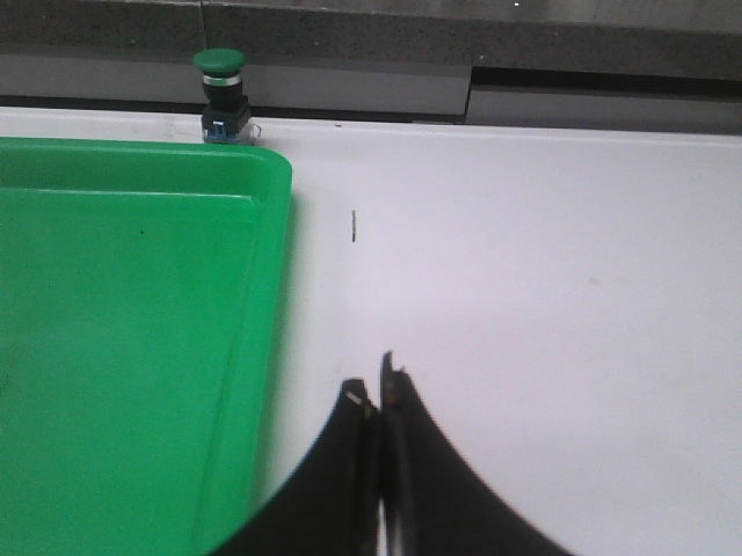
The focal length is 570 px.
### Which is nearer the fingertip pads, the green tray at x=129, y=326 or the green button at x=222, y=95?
green tray

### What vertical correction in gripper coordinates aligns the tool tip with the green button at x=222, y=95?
up: 40 mm

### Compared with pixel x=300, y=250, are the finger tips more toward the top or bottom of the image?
bottom

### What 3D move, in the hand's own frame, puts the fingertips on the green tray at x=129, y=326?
left: 126 mm, then down: 62 mm, then forward: 165 mm

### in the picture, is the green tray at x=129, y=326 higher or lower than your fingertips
higher

